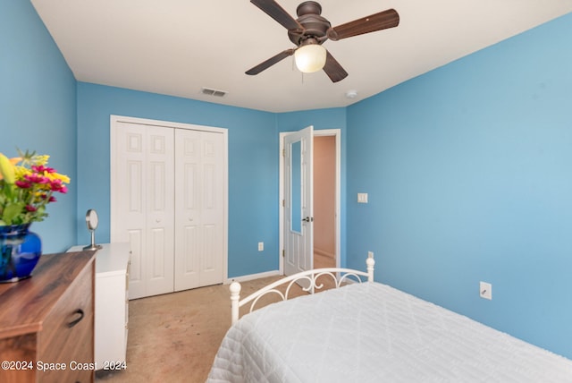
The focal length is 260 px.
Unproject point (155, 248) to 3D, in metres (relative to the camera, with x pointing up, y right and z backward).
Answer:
(-0.68, -1.55, -3.06)

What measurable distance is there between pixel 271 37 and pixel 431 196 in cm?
197

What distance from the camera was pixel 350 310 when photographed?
1.45 meters

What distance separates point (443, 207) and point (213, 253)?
2.70 metres

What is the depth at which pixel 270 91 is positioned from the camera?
9.68 ft

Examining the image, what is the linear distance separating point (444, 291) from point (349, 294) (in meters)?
1.22

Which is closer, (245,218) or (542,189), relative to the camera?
(542,189)

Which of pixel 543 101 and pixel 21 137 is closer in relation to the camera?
pixel 21 137

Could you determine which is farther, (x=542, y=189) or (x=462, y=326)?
(x=542, y=189)

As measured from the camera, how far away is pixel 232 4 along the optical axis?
1557mm

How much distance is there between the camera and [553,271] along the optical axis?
1.68 metres

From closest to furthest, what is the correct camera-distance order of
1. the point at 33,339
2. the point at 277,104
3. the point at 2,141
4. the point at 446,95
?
1. the point at 33,339
2. the point at 2,141
3. the point at 446,95
4. the point at 277,104

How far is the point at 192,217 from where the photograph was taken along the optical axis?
325 centimetres

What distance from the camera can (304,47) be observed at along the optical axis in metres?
1.24

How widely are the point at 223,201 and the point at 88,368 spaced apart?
2.41m

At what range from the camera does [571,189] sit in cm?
161

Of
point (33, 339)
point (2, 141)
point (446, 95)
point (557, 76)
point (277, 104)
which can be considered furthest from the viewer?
point (277, 104)

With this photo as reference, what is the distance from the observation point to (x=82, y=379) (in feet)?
3.34

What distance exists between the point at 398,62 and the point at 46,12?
2.59 metres

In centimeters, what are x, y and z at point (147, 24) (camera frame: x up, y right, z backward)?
(114, -95, -175)

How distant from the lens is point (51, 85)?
1873 millimetres

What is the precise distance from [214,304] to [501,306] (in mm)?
2628

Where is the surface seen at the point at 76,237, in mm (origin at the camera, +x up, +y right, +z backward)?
(-480, -2187, -2676)
